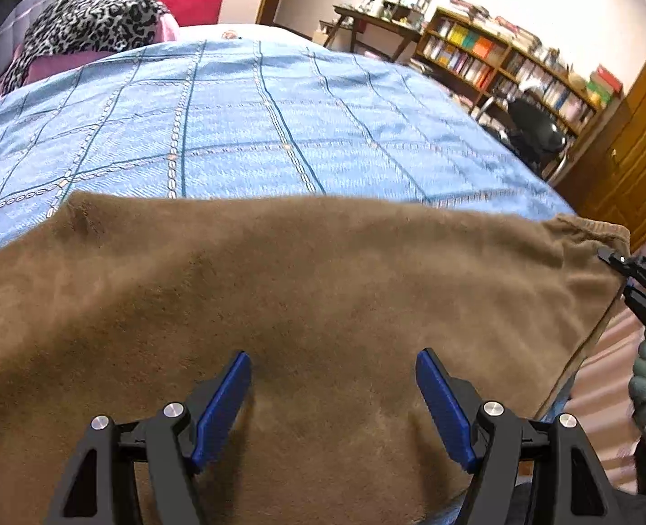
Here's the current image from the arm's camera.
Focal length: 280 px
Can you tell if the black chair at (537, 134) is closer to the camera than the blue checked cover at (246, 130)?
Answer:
no
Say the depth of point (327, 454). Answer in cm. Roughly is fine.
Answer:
Maybe 10 centimetres.
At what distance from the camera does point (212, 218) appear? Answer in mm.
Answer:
160 millimetres or so.
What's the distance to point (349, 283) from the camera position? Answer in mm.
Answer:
About 163 millimetres from the camera.
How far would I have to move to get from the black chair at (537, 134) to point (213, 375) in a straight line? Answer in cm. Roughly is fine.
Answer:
~185 centimetres
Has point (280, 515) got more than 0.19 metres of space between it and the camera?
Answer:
no
